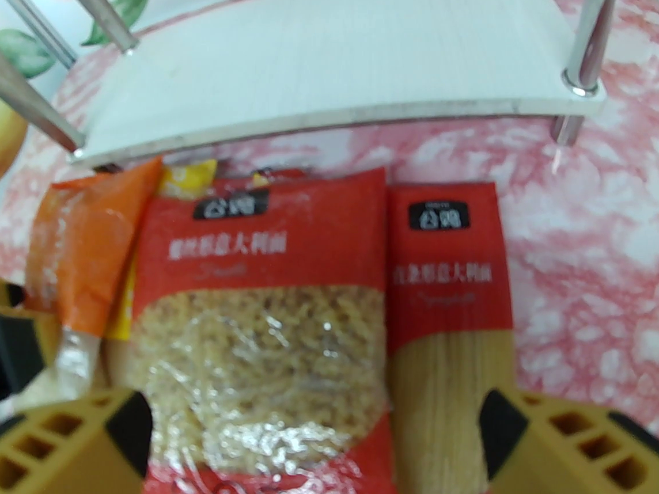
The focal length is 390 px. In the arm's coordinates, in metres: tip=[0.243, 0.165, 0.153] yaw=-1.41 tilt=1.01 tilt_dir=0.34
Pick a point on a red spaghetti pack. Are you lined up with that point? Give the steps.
Red spaghetti pack: pixel (256, 360)
Spot straight below the gripper: (375, 423)
Gap right in the picture ≈ -0.059 m
Gap up in the picture ≈ 0.034 m
Picture right, in the arm's axes = (cos(yaw), sin(yaw)) = (cos(-1.41), sin(-1.41)) = (0.160, -0.987)
Picture up, in the arm's axes = (-sin(yaw), cos(yaw)) = (0.987, 0.160)
Move = gap right * picture right + gap up * picture up = -0.059 * (0.160, -0.987) + 0.034 * (0.987, 0.160) = (0.024, 0.064) m
Goal = tip + move = (0.243, 0.165) + (0.024, 0.064) = (0.267, 0.229) m
Length of the move = sqrt(0.024^2 + 0.064^2) = 0.068 m
Lined up (within 0.02 m)? 0.068 >= 0.02, so no
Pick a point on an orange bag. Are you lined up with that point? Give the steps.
Orange bag: pixel (87, 221)
Spot straight below the gripper: (375, 423)
Gap right in the picture ≈ -0.195 m
Gap up in the picture ≈ 0.128 m
Picture right, in the arm's axes = (cos(yaw), sin(yaw)) = (cos(-1.41), sin(-1.41)) = (0.160, -0.987)
Picture up, in the arm's axes = (-sin(yaw), cos(yaw)) = (0.987, 0.160)
Move = gap right * picture right + gap up * picture up = -0.195 * (0.160, -0.987) + 0.128 * (0.987, 0.160) = (0.095, 0.213) m
Goal = tip + move = (0.243, 0.165) + (0.095, 0.213) = (0.338, 0.378) m
Length of the move = sqrt(0.095^2 + 0.213^2) = 0.233 m
Lined up (within 0.02 m)? 0.233 >= 0.02, so no
